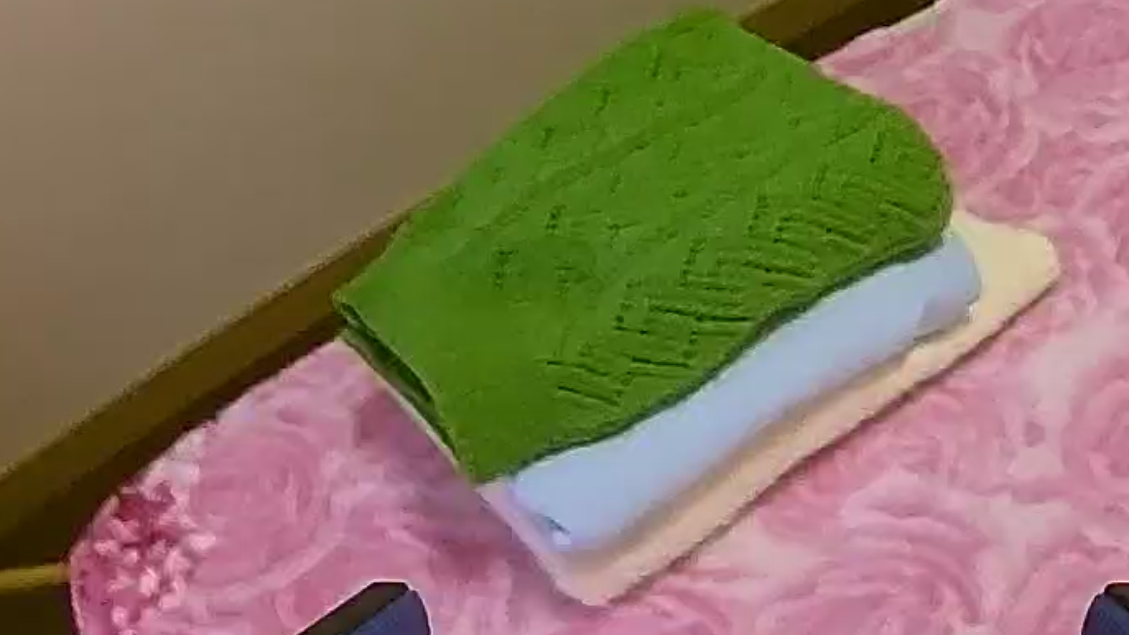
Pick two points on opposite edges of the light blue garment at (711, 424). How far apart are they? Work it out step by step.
Actual size ≈ 24.9 cm
Edges: (535, 524), (978, 274)
Size in pixels = √((978 - 535)² + (524 - 274)²) = 509 px
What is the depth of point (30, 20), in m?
1.20
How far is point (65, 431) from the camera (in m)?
1.47
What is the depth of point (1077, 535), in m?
0.57
